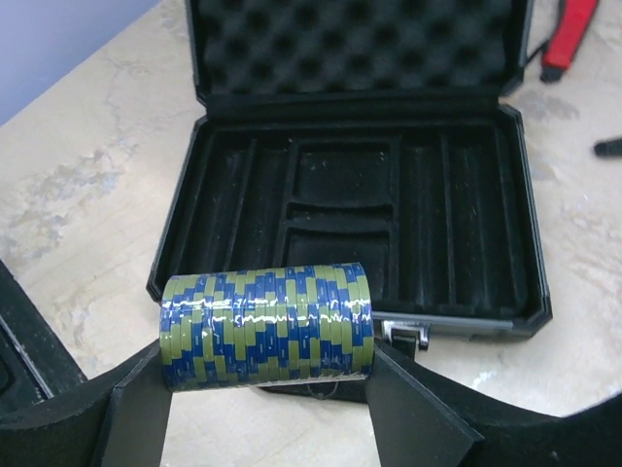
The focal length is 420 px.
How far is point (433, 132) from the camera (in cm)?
41.1
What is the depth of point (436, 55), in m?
0.400
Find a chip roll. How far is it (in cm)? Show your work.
Pixel: (265, 326)
Endpoints: (160, 334), (372, 320)
Apparent size = sqrt((372 - 160)^2 + (334 - 320)^2) = 212 px
Physical size ≈ 6.5 cm
Depth = focal length * physical size / apparent size = 420 * 6.5 / 212 = 12.9 cm
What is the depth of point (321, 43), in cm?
41.9
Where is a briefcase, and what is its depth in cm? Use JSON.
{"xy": [343, 185], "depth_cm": 43.2}
